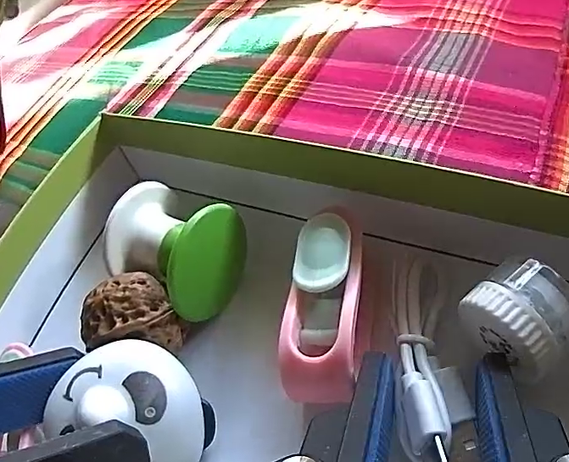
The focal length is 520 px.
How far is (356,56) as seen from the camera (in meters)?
0.217

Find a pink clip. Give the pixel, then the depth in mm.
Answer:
(322,313), 124 mm

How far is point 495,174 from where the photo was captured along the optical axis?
0.159 meters

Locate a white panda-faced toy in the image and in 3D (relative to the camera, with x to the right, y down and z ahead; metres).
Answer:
(136,410), at (-0.038, 0.042, 0.118)

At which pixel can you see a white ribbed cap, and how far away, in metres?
(517, 304), 0.102 metres

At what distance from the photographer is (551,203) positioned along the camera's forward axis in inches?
4.28

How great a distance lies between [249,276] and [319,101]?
0.082 meters

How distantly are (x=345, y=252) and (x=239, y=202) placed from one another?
5.9cm

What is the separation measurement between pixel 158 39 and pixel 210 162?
6.04 inches

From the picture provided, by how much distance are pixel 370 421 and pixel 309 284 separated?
0.041 metres

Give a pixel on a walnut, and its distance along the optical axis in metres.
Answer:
(127, 308), 0.133 metres

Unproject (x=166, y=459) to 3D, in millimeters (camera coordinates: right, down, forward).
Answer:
(-31, 54, 117)

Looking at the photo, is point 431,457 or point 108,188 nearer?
point 431,457

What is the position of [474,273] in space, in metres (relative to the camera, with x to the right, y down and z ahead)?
(0.052, 0.012, 0.137)

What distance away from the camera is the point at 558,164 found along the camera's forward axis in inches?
6.09

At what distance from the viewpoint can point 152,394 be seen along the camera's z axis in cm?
12.0

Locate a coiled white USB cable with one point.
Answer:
(424, 389)

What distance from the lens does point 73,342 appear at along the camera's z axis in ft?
0.539

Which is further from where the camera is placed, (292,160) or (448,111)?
(448,111)

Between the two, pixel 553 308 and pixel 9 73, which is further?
pixel 9 73

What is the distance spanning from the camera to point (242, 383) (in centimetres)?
14.0

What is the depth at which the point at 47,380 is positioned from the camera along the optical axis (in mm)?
126
